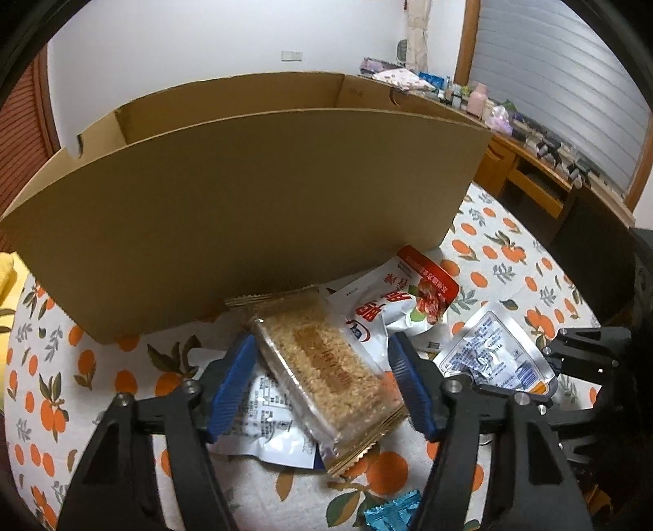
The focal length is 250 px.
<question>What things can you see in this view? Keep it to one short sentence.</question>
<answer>I see a big open box, several food packets, a patterned tablecloth, a cluttered desk and my black and blue grippers.</answer>
<question>Which is nearest the camera out of the red-and-white bag seen at (391, 302) and the rice-cake packet seen at (327, 368)?</question>
<answer>The rice-cake packet is closest.</answer>
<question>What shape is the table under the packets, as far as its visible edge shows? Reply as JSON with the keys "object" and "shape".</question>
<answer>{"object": "table", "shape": "rounded"}</answer>
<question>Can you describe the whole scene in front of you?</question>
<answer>I'm looking down at a table covered with a white cloth printed with oranges and leaves, with an open cardboard box standing on it. Several food packets lie in front of the box, between and beside my gripper fingers. Behind the table are a white wall, a wooden desk with small items on it, and a window with a closed blind or shutter.</answer>
